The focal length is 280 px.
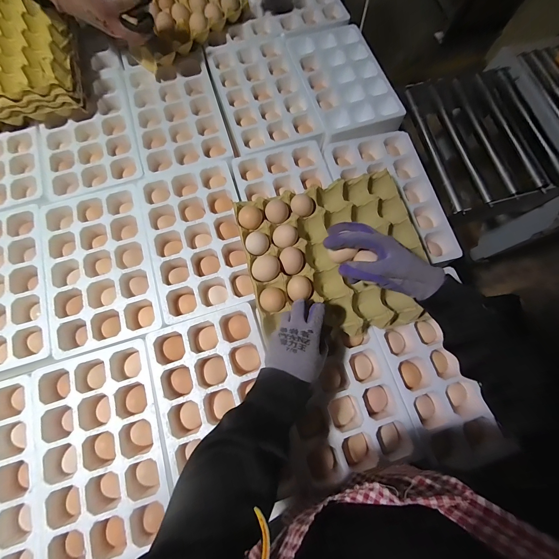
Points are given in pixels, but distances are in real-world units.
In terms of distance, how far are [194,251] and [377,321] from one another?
0.340 m

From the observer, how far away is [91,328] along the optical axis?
1.583 feet

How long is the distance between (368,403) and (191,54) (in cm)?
84.9

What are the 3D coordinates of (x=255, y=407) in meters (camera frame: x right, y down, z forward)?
(-0.027, 0.147, 0.321)

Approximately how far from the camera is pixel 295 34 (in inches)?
27.51

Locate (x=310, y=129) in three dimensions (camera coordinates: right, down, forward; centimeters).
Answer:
(7.0, -33.5, 62.7)

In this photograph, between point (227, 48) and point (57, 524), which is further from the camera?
point (227, 48)

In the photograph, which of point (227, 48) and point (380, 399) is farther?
point (227, 48)

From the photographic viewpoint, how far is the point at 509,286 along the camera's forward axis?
1.489 meters

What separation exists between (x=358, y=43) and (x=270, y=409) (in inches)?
33.22

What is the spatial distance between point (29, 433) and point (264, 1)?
1072 mm

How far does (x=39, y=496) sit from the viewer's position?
41.1 cm

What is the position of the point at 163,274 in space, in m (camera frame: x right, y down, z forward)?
(-0.211, -0.009, 0.513)

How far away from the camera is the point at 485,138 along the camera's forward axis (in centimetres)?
75.1

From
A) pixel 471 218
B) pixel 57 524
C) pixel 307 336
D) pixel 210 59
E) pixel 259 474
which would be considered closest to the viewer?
pixel 259 474

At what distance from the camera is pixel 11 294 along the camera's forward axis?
0.505 m

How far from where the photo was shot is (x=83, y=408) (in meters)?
0.449

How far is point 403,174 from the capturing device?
23.55 inches

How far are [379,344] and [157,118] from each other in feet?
2.145

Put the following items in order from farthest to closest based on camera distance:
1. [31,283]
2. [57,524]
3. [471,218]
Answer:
[471,218] → [31,283] → [57,524]

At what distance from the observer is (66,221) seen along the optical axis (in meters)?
0.560

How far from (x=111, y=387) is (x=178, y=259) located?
239 mm

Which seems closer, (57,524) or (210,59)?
(57,524)
